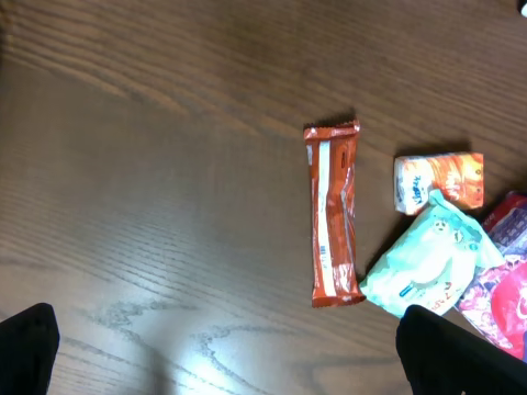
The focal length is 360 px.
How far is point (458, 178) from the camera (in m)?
0.326
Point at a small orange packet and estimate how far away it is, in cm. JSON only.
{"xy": [449, 171], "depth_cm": 32.6}
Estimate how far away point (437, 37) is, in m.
0.346
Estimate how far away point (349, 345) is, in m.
0.370
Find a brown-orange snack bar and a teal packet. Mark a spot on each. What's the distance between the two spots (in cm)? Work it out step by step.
Brown-orange snack bar: pixel (332, 142), depth ≈ 33.6 cm
Teal packet: pixel (423, 273), depth ≈ 32.6 cm
Gap in the image plane ≈ 14.7 cm
Depth gap = 33.6 - 32.6 = 1.0 cm
Total distance = √(gap in the image plane² + depth gap²) = √(14.7² + 1.0²) = 14.7 cm
